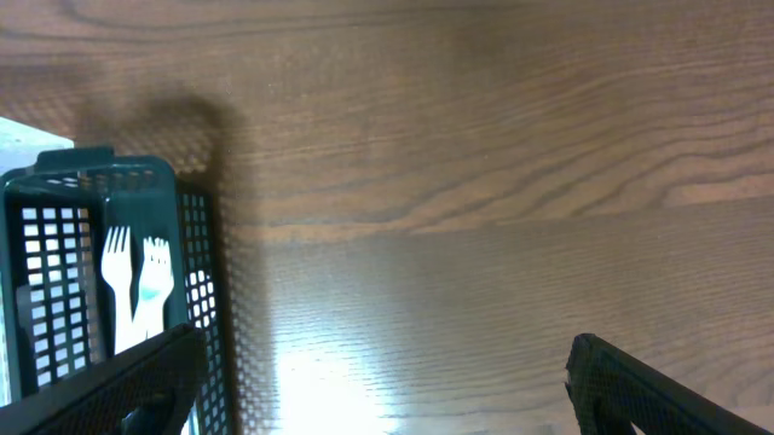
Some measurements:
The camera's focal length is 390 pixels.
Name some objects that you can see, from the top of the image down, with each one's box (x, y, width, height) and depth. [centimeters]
- black plastic basket: [0, 147, 233, 287], 31.1 cm
- white plastic fork: [102, 227, 33, 128], 34.8 cm
- white plastic fork: [133, 238, 41, 103], 34.3 cm

